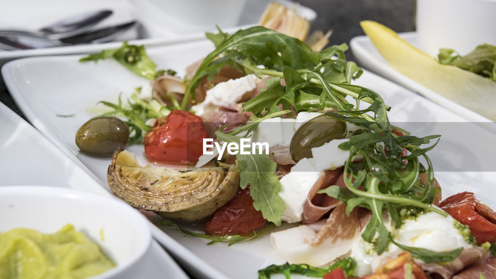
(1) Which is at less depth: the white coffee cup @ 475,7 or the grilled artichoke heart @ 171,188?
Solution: The grilled artichoke heart.
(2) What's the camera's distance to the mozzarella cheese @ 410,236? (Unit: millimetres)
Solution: Roughly 405 millimetres.
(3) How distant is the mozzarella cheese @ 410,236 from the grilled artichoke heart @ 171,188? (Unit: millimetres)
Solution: Roughly 114 millimetres.
